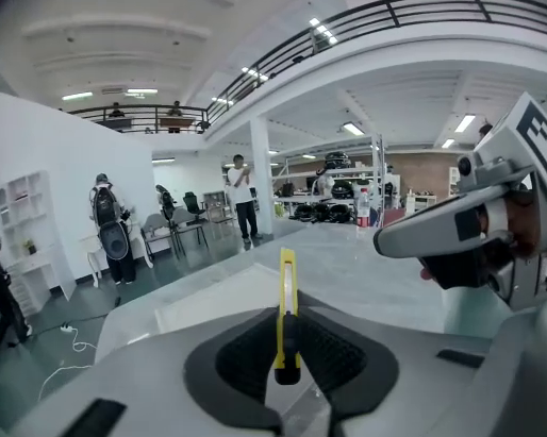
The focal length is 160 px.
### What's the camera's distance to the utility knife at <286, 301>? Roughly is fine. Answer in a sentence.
The utility knife at <286, 301> has a depth from the camera of 0.1 m.

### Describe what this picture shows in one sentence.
A gripper holds a yellow and black tool over a pale table in a large white indoor workspace, with people standing in the background, shelves of equipment and a railed upper level.

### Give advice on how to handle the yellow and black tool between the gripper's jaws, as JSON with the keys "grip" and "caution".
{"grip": "Hold it firmly by the handle so it doesn't slip or twist.", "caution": "Treat it as a cutting tool: keep any blade retracted when not in use and pointed away from people."}

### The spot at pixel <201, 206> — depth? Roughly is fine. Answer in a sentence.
The spot at pixel <201, 206> has a depth from the camera of 5.1 m.

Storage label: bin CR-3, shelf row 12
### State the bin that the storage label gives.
Bin CR-3

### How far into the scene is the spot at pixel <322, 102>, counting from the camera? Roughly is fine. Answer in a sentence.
The z-distance from the camera to the spot at pixel <322, 102> is 2.8 m.

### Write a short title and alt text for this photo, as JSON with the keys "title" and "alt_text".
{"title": "Gripper at Work in a Bright Workshop", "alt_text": "Wide-angle view from a gripper over a pale table, with people, shelves and a railed upper level in a large white room."}

